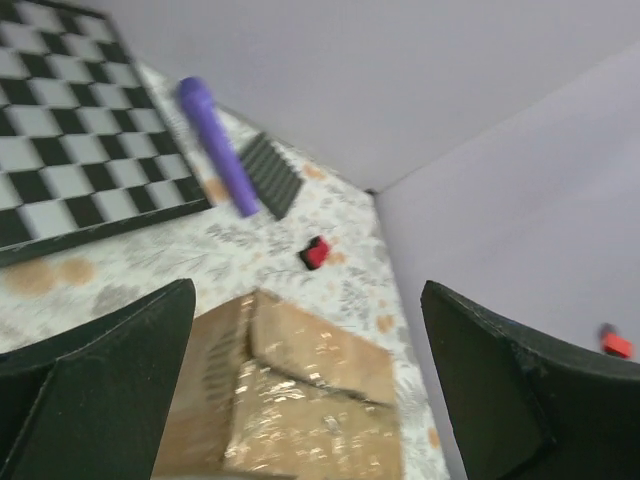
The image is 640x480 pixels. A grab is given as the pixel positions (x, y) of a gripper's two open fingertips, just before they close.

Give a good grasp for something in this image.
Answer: [[302, 233], [324, 273]]

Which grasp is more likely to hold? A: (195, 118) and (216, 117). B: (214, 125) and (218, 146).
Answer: A

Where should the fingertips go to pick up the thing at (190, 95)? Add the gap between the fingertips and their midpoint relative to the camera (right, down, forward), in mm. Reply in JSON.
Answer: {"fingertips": [[199, 133], [228, 132]], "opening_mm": 67, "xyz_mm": [-151, -171, 605]}

